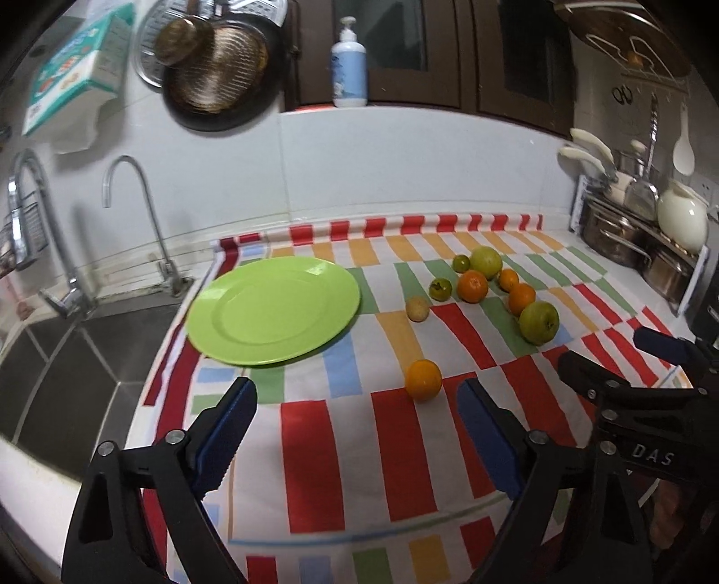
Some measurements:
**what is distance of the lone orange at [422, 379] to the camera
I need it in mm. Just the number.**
217

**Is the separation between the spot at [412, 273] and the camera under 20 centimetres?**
no

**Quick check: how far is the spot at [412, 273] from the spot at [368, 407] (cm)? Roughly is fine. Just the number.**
23

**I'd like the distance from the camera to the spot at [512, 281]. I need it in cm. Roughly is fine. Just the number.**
34

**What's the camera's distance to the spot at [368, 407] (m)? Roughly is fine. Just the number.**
0.23

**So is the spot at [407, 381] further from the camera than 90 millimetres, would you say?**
yes

